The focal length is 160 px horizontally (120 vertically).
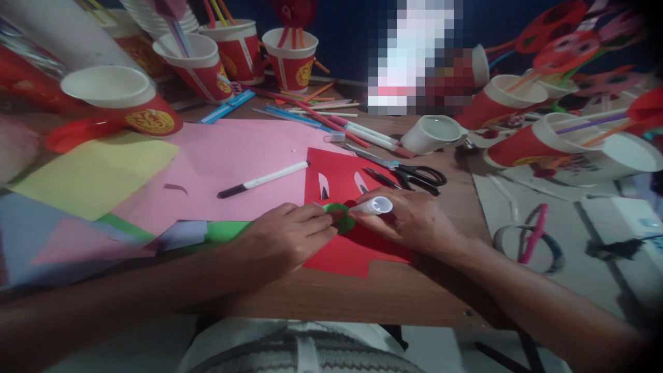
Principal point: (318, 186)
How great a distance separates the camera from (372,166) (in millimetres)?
251

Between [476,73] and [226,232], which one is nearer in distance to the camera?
[226,232]

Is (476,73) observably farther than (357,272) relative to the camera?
Yes

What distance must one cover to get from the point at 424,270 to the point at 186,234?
29.6cm

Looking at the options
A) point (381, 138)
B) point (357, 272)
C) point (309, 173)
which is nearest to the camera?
point (357, 272)

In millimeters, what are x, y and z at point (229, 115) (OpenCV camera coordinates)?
(-147, -156, 269)

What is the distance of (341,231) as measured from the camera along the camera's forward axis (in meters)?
0.209

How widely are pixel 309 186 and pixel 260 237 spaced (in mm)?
109

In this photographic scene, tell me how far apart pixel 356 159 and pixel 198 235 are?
0.246 metres

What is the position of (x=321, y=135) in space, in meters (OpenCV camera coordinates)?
(0.006, -0.111, 0.268)

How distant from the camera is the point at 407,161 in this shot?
26.4 cm

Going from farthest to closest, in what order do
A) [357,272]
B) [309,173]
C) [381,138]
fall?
[381,138]
[309,173]
[357,272]

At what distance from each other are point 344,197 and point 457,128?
210 millimetres

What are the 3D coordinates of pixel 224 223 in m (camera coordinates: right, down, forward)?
(-0.114, 0.061, 0.199)

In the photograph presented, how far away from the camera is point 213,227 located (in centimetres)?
19.6

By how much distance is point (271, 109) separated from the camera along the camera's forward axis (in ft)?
0.912

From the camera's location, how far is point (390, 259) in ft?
0.643

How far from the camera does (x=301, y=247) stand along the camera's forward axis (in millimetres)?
140

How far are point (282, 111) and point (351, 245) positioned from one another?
29.8 cm

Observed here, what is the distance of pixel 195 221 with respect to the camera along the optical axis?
192mm

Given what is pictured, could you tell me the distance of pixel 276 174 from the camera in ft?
0.726

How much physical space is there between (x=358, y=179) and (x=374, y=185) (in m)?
0.026
